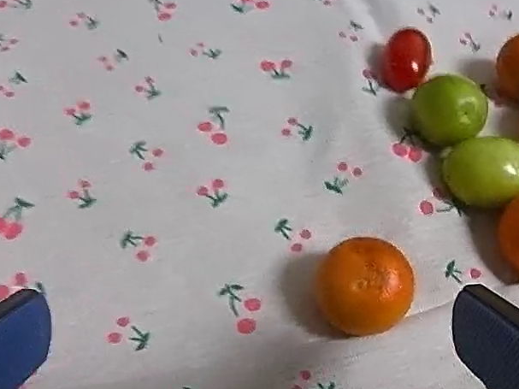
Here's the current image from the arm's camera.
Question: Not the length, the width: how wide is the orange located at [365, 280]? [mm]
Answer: The real width of the orange located at [365, 280] is roughly 31mm.

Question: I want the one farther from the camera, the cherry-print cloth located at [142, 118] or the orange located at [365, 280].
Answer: From the camera's viewpoint, the farther of the cherry-print cloth located at [142, 118] and the orange located at [365, 280] is the cherry-print cloth.

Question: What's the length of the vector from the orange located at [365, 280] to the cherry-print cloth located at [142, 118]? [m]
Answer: The orange located at [365, 280] and the cherry-print cloth located at [142, 118] sit about 0.115m from each other.

